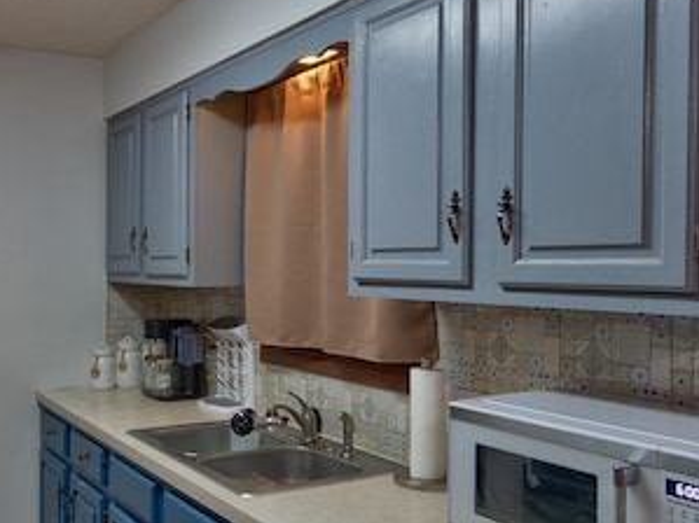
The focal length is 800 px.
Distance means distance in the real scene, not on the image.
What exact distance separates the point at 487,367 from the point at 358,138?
25.7 inches

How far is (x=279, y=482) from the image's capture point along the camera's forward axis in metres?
2.52

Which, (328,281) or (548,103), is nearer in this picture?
(548,103)

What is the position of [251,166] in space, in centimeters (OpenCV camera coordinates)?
(-35, -33, 280)

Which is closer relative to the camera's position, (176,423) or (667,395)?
(667,395)

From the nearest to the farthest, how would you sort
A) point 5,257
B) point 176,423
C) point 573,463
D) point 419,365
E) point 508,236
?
point 573,463, point 508,236, point 419,365, point 176,423, point 5,257

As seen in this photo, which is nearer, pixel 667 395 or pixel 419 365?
pixel 667 395

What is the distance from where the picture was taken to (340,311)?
2.41 metres

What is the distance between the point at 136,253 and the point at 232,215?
573mm

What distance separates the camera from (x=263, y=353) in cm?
291

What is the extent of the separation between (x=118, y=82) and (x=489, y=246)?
228cm

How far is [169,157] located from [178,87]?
255mm

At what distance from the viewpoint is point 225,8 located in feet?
8.36

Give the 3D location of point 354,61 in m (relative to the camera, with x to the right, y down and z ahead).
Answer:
(0.00, -0.47, 1.96)

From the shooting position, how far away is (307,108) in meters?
2.57

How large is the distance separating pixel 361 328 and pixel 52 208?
177cm

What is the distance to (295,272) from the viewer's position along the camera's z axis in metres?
2.60

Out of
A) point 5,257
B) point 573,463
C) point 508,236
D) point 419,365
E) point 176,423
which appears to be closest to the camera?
point 573,463

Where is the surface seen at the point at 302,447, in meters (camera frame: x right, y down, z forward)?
(-0.15, 0.59, 2.50)

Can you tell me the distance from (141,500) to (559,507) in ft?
4.47

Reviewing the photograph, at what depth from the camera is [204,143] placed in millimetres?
2807

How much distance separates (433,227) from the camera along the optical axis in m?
1.74

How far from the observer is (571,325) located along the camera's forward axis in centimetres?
184
